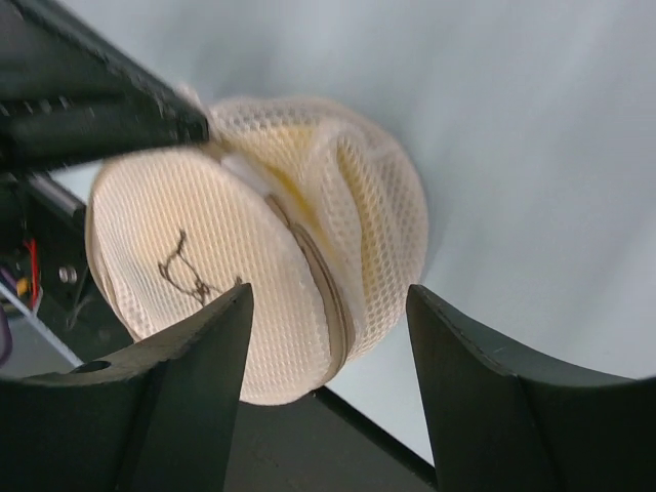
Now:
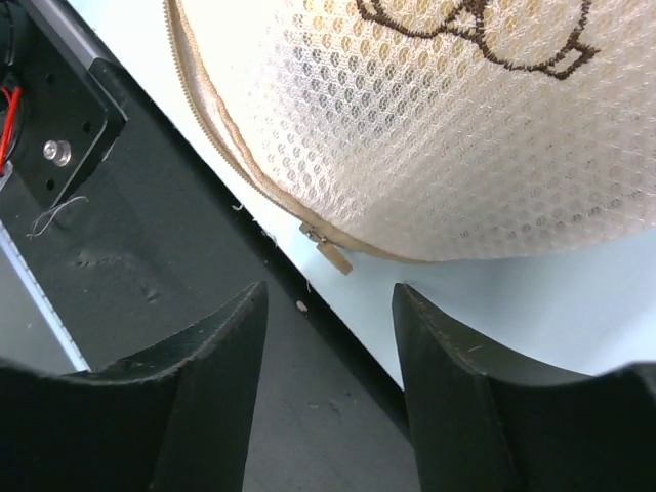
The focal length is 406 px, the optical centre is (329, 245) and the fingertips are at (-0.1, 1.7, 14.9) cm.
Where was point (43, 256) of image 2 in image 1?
[76, 340]
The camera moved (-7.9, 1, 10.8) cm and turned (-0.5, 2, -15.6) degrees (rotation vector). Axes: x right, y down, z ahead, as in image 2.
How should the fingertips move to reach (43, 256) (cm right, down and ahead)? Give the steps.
Same point in image 1: (76, 340)
Lens distortion: small
With the camera's turn undone = (76, 340) rotated by (0.5, -2, 15.6) degrees = (40, 264)
Shift in y = 264 - 256 = 8 px, too small to triangulate
Estimated depth ≈ 22.7 cm
Right of the camera = (x - centre x) · depth / focal length = (43 - 329) · 22.7 / 406 = -16.0 cm
Down from the camera = (y - centre y) · depth / focal length = (256 - 245) · 22.7 / 406 = 0.6 cm
Offset = (right, down, depth) - fingertips = (-16.0, 0.6, 22.7) - (-0.1, 1.7, 14.9) = (-15.9, -1.1, 7.8) cm
Between the fingers? no
